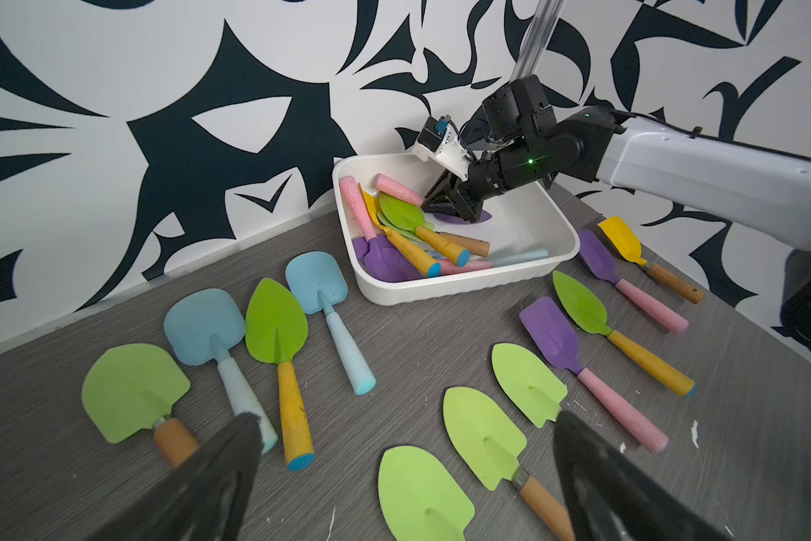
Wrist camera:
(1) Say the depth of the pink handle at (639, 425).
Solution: 34.9 centimeters.
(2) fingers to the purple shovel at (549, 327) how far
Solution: 39.2 centimeters.
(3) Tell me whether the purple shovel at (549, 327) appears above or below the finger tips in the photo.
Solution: Above.
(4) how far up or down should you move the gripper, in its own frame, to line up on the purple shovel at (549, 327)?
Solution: Down by 18.3 centimeters.
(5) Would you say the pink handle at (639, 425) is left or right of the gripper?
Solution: Right.
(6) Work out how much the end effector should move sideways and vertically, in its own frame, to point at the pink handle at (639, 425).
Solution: Right by 27.7 centimeters / down by 22.9 centimeters.
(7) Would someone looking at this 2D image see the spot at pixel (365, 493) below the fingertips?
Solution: Yes.
